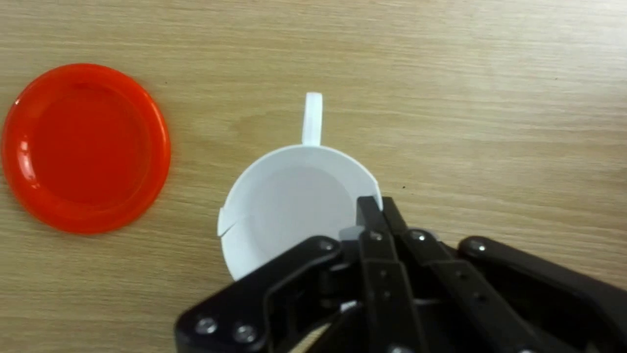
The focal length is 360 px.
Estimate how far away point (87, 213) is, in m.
0.292
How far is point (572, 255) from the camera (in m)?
0.293
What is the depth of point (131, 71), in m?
0.298
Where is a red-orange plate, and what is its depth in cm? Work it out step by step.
Position in the image: (88, 147)
Endpoints: (86, 63), (86, 234)
Size in the image = 234 - 63 = 171 px
Real size ~ 13.7 cm
Distance = focal length * real size / size in the image = 360 * 13.7 / 171 = 28.8 cm
